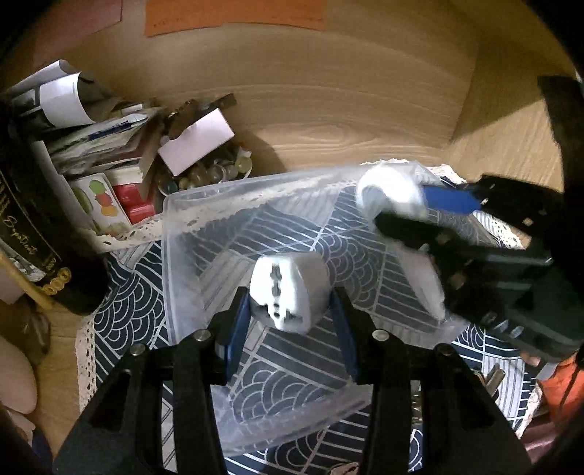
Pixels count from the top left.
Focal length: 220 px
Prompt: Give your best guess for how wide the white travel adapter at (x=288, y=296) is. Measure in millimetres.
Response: ~40 millimetres

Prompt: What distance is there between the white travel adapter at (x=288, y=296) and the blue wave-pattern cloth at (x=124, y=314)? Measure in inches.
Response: ~6.2 inches

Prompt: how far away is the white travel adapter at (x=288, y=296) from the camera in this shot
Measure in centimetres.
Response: ~9.4 centimetres

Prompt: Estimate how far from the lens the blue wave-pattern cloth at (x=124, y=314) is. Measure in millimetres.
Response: ~144 millimetres

